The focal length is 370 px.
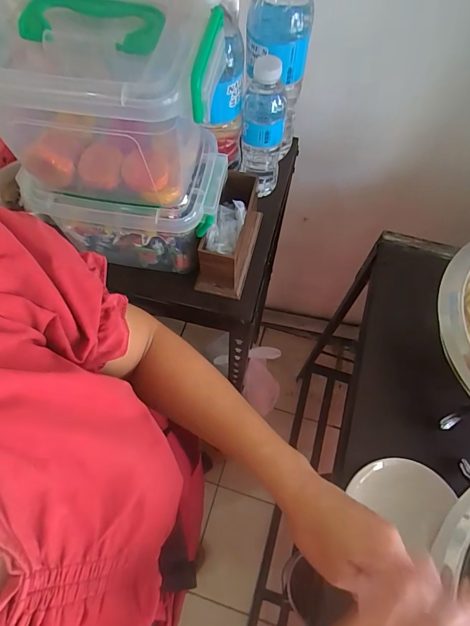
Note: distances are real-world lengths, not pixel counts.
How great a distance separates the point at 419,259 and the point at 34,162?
23.08 inches

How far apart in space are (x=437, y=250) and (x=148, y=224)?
1.673 feet

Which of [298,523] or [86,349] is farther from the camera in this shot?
[298,523]

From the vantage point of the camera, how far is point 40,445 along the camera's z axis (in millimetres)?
183

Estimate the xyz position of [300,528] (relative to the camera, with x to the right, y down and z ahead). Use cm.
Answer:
(5.3, 17.5, 30.0)

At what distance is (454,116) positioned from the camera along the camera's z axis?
0.756 metres

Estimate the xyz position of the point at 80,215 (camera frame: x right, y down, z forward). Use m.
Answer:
(-0.170, -0.107, 0.406)

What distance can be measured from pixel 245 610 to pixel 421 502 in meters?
0.909

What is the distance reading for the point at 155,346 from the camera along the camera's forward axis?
35.5 centimetres

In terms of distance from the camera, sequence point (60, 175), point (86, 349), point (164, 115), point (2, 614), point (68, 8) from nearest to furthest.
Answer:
point (2, 614), point (86, 349), point (164, 115), point (68, 8), point (60, 175)

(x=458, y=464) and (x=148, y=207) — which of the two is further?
(x=458, y=464)

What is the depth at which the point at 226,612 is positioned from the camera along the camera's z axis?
1.076 meters

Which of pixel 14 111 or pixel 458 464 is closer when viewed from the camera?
pixel 14 111

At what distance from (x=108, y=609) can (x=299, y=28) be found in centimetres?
58.9

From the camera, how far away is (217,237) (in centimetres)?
44.4

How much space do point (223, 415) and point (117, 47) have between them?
1.079 feet

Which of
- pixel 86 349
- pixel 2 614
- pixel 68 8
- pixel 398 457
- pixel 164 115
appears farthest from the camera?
pixel 398 457

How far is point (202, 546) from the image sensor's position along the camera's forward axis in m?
1.166

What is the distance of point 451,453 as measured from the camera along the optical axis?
0.505 meters

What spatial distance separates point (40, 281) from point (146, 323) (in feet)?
0.512

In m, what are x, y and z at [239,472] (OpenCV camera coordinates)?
(0.013, 0.526, 1.226)

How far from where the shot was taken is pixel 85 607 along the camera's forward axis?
0.201 meters

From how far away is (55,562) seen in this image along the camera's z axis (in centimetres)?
18.8
